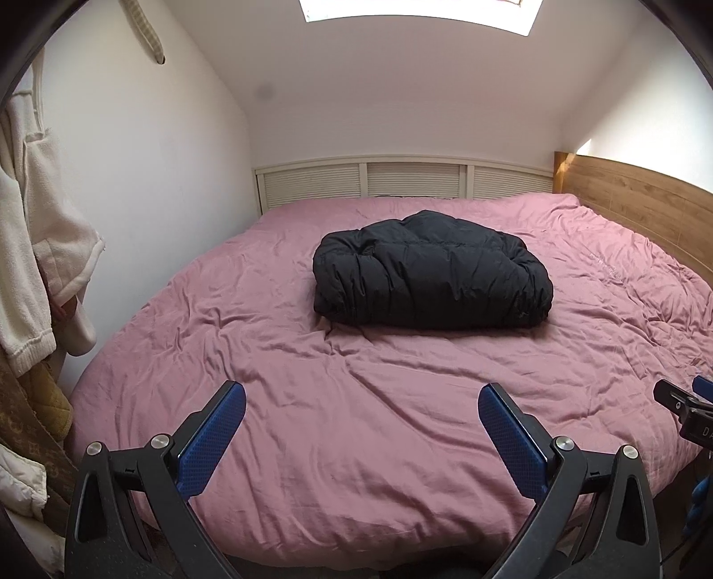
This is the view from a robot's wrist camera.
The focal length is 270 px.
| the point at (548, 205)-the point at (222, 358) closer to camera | The point at (222, 358) |
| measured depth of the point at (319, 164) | 169.4 centimetres |
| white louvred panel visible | Y |
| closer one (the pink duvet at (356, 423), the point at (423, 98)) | The pink duvet at (356, 423) |
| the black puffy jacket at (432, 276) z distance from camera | 49.9 centimetres |
